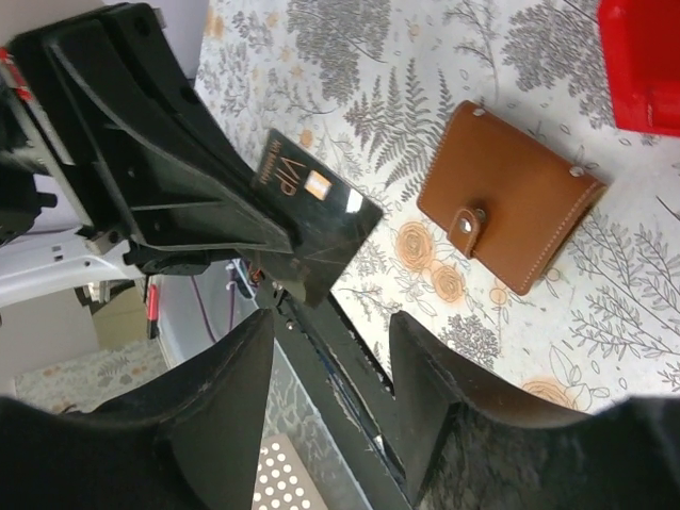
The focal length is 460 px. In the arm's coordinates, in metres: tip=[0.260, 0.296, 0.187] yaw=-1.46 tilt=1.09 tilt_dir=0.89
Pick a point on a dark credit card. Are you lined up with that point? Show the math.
Dark credit card: pixel (314, 213)
Where the gripper would land, going straight down: (595, 256)
Gap right in the image ≈ -0.039 m
Gap up in the image ≈ 0.029 m
Image right, in the arm's axes = (cos(yaw), sin(yaw)) = (cos(-1.46), sin(-1.46)) = (0.111, -0.994)
Image up, in the arm's axes = (-sin(yaw), cos(yaw)) = (0.994, 0.111)
Move = gap right × image right + gap up × image up = -0.039 × (0.111, -0.994) + 0.029 × (0.994, 0.111) = (0.024, 0.042) m
New position = tip + move = (0.260, 0.296) + (0.024, 0.042) = (0.284, 0.338) m
Length of the move = √(0.024² + 0.042²) = 0.048 m
Lined up (within 0.02 m)? 0.048 ≥ 0.02, so no
